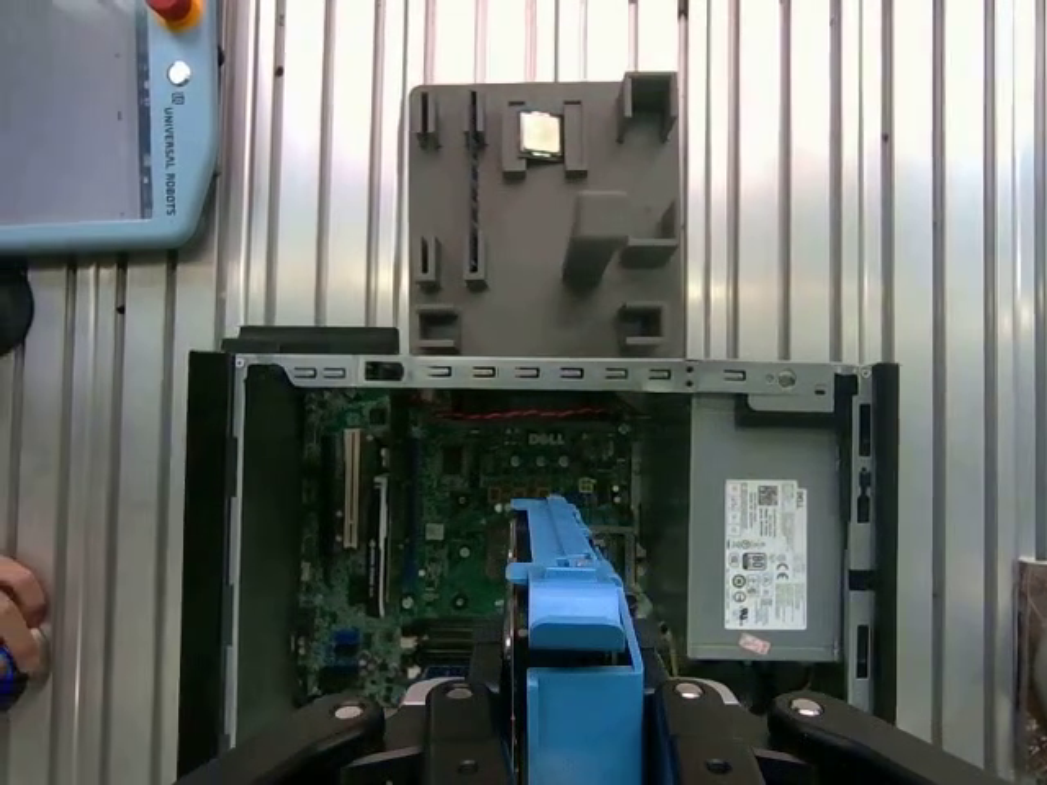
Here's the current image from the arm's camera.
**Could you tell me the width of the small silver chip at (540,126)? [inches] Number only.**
1.2

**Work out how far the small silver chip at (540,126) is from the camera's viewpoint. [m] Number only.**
0.489

